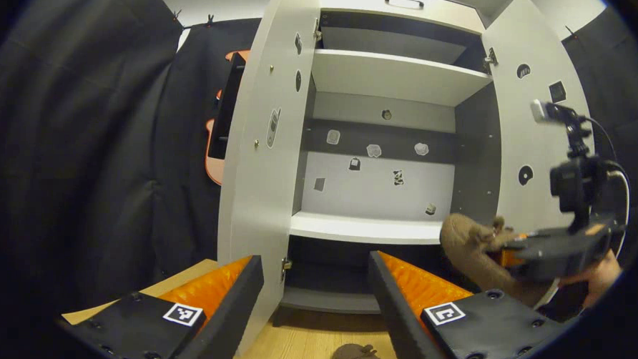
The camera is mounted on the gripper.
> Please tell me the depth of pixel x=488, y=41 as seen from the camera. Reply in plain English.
Pixel x=488, y=41 has a depth from the camera of 39.1 cm.
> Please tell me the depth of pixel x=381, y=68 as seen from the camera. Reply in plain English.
Pixel x=381, y=68 has a depth from the camera of 51.4 cm.
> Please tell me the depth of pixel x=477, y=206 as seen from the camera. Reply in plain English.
Pixel x=477, y=206 has a depth from the camera of 50.6 cm.
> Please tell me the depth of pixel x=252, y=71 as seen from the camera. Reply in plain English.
Pixel x=252, y=71 has a depth from the camera of 19.9 cm.
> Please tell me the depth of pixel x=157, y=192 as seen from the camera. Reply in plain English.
Pixel x=157, y=192 has a depth from the camera of 88.3 cm.
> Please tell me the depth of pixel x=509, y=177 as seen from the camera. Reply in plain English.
Pixel x=509, y=177 has a depth from the camera of 37.4 cm.
